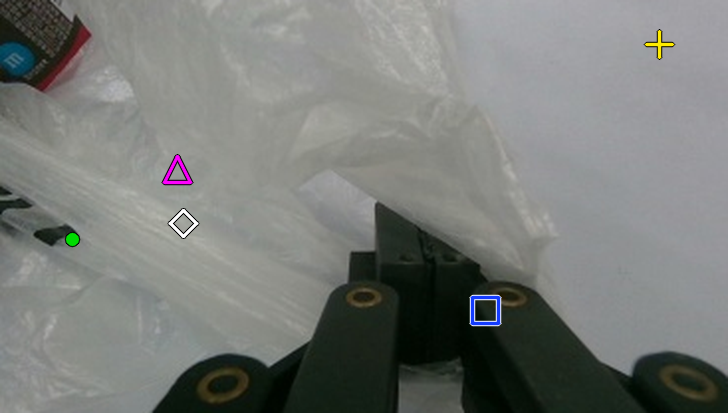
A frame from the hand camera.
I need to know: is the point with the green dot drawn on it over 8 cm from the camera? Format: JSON {"value": true}
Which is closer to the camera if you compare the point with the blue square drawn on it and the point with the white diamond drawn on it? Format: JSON {"value": "point with the blue square drawn on it"}
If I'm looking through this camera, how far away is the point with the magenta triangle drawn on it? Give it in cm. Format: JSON {"value_cm": 12.5}
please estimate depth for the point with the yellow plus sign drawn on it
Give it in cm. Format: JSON {"value_cm": 13.3}
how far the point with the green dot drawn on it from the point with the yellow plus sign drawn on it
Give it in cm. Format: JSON {"value_cm": 18.0}
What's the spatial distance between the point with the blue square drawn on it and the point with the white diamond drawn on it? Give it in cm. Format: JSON {"value_cm": 8.3}
